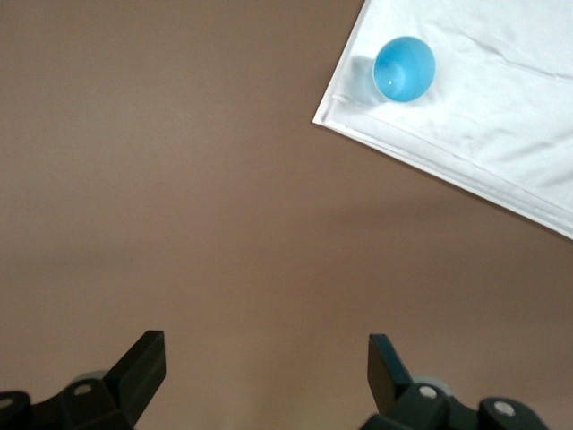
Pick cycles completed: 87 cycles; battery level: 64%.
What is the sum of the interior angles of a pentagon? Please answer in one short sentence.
The interior angles of a pentagon sum to 540 degrees.
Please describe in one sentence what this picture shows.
The picture shows a cup standing on a white cloth laid over part of a plain brown surface, with two dark gripper fingers at the bottom edge.
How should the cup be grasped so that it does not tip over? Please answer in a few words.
Gently, by its opposite sides.
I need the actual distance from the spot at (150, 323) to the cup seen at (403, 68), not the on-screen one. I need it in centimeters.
56.3 cm.
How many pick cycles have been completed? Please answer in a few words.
87 cycles.
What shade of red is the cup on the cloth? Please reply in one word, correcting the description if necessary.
Blue.
